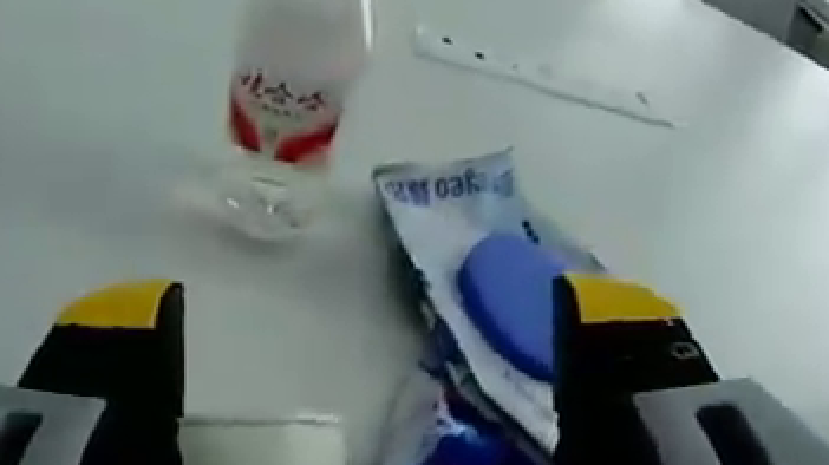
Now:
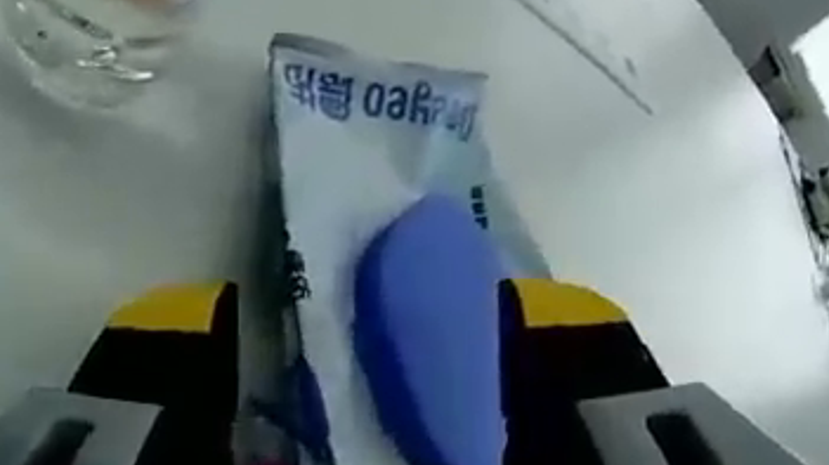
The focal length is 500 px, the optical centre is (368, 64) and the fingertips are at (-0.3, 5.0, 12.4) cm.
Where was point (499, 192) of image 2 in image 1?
[543, 220]
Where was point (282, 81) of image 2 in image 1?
[386, 193]
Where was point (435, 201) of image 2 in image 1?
[498, 234]
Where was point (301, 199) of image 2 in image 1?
[416, 250]
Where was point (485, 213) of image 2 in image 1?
[536, 235]
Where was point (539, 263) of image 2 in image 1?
[583, 255]
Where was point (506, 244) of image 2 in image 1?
[556, 250]
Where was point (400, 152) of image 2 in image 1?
[467, 212]
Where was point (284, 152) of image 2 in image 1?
[399, 230]
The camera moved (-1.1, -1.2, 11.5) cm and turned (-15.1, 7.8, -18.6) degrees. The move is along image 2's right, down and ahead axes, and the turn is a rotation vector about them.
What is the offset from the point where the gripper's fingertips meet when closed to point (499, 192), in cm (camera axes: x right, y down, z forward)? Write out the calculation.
In image 1: (543, 220)
Lens distortion: too large to triangulate
Estimated depth ≈ 19.8 cm
Right of the camera ≈ 5.4 cm
Down from the camera ≈ 5.3 cm
Offset = (right, down, depth) - fingertips = (5.4, 5.3, 19.8) - (-0.3, 5.0, 12.4) = (5.7, 0.3, 7.4) cm
Would closing now pinch that exact spot? no
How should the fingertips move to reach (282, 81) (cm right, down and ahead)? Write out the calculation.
In image 1: (386, 193)
Lens distortion: too large to triangulate
Estimated depth ≈ 16.0 cm
Right of the camera = (x - centre x) * depth / focal length = (282 - 368) * 16.0 / 500 = -2.8 cm
Down from the camera = (y - centre y) * depth / focal length = (81 - 64) * 16.0 / 500 = 0.5 cm
Offset = (right, down, depth) - fingertips = (-2.8, 0.5, 16.0) - (-0.3, 5.0, 12.4) = (-2.5, -4.5, 3.6) cm
Would closing now pinch that exact spot? no
